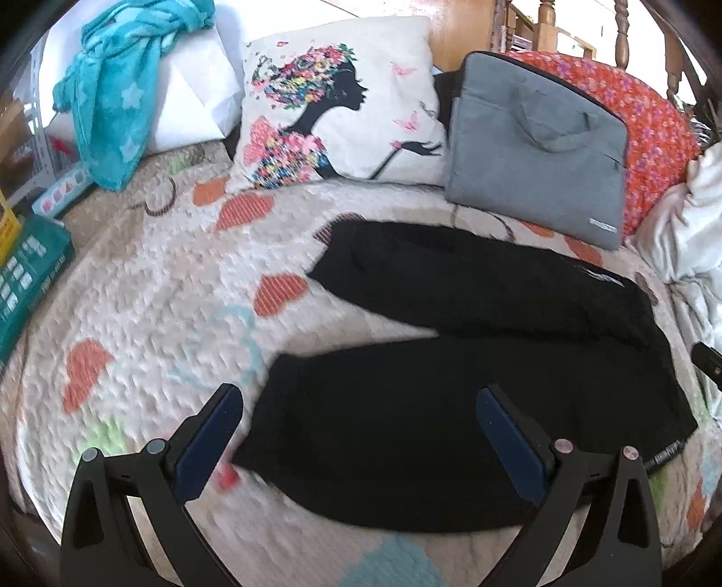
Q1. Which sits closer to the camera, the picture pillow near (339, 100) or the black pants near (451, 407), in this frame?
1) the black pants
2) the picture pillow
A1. 1

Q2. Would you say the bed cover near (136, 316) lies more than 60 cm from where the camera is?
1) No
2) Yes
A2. 1

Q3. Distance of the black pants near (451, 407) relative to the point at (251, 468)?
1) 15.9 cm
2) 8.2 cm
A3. 1

